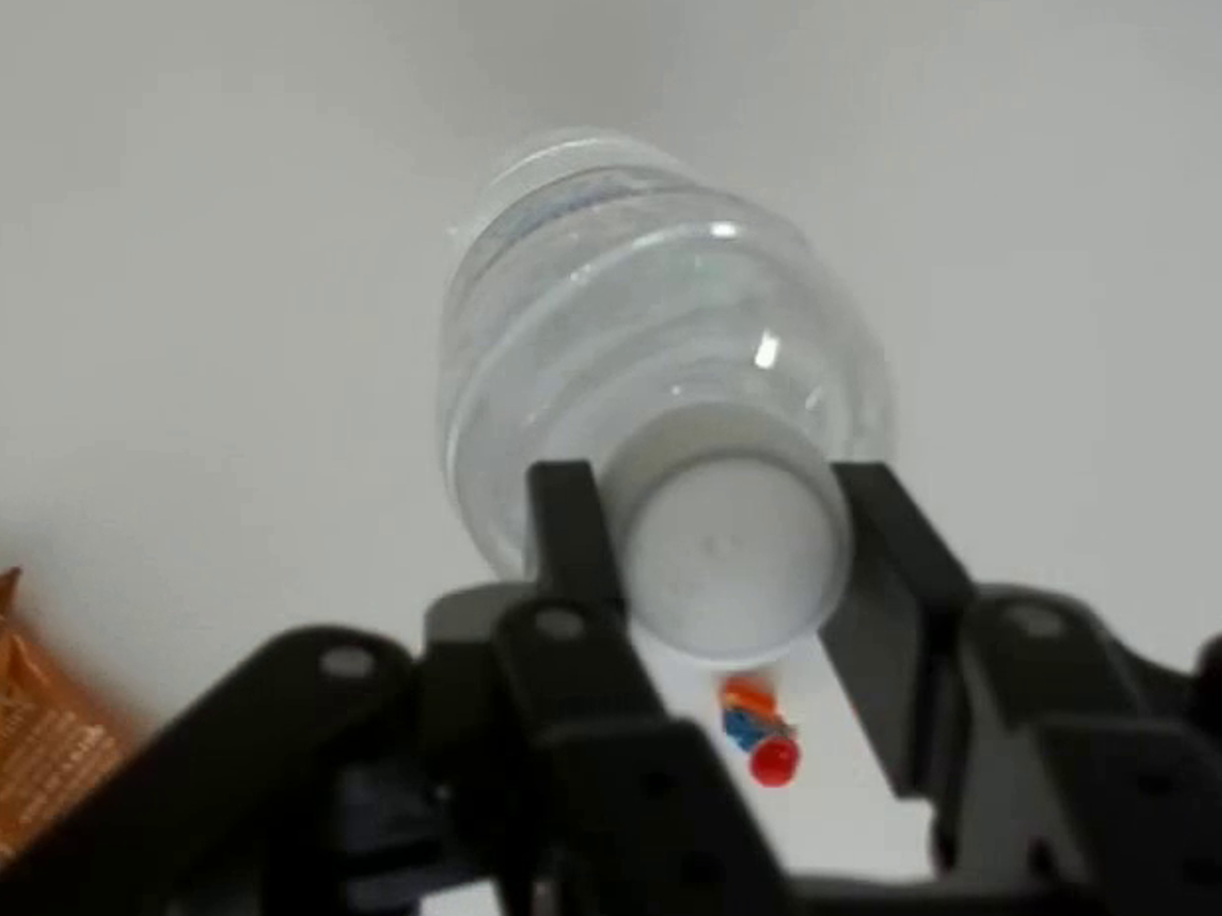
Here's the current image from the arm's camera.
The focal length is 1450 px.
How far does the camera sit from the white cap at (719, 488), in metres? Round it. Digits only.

0.15

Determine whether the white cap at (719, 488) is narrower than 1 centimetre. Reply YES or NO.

NO

